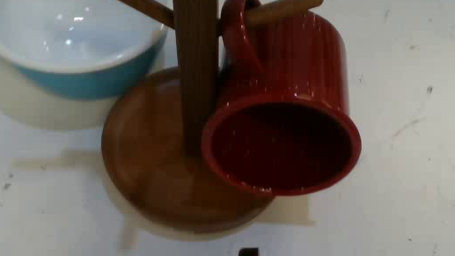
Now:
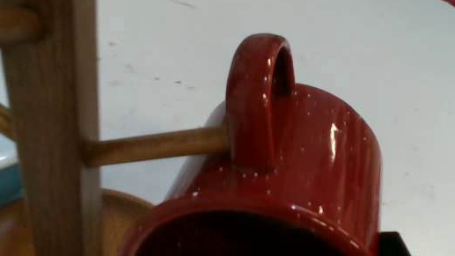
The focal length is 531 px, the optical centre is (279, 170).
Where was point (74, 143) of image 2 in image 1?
[211, 20]
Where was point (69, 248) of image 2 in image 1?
[204, 97]
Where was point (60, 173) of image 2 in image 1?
[202, 42]
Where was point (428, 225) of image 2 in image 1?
[451, 59]
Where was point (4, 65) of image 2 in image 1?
out of view
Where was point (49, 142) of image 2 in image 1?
[196, 21]
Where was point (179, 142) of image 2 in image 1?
[277, 9]
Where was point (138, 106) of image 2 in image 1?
out of view
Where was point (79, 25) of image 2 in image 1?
out of view
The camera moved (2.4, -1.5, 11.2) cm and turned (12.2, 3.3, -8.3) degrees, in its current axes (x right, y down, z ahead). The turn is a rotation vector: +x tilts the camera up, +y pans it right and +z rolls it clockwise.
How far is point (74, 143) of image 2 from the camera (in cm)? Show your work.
In image 1: (211, 20)
Lens distortion: small
Without the rotation = (211, 20) rotated by (-12.2, -3.3, 8.3) degrees = (197, 126)
Parallax in x = 197 - 74 = 123 px
Pixels from centre = 197 - 279 = -82 px
Depth = (focal length * move right - pixels from centre * move ahead) / parallax = (531 * 2.4 - (-82) * 11.2) / 123 = (1274.4 - (-918.4)) / 123 = 2192.8 / 123 = 17.8 cm
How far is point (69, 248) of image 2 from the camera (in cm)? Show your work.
In image 1: (204, 97)
Lens distortion: small
Without the rotation = (204, 97) rotated by (-12.2, -3.3, 8.3) degrees = (176, 198)
Parallax in x = 176 - 69 = 107 px
Pixels from centre = 176 - 279 = -103 px
Depth = (focal length * move right - pixels from centre * move ahead) / parallax = (531 * 2.4 - (-103) * 11.2) / 107 = (1274.4 - (-1153.6)) / 107 = 2428 / 107 = 22.7 cm
